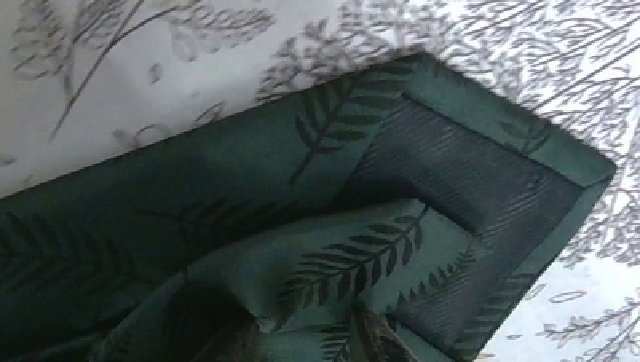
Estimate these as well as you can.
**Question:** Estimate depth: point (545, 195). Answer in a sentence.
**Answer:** It's 14.2 centimeters away.

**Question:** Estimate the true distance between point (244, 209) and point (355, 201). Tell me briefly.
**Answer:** Looks like 2.1 centimeters.

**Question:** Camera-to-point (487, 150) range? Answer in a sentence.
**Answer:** I'd estimate 13.5 centimeters.

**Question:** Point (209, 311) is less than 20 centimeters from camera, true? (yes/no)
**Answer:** yes

